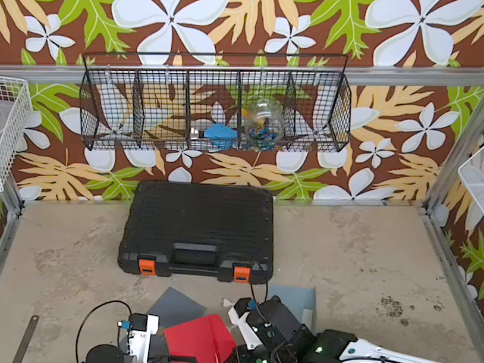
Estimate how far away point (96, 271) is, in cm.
108.9
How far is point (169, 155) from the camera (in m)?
1.15
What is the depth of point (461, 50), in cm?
92.7
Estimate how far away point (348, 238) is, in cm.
116.1
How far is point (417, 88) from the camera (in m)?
1.00
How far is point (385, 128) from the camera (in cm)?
108.3
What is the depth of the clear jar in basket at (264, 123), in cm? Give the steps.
True size ≈ 11.9 cm
Edges: (264, 96), (264, 150)
Size in the image = 150 - 96 = 54 px
Focal length ≈ 440 px
Distance from the camera = focal length × true size / size in the image = 440 × 11.9 / 54 = 97.0 cm
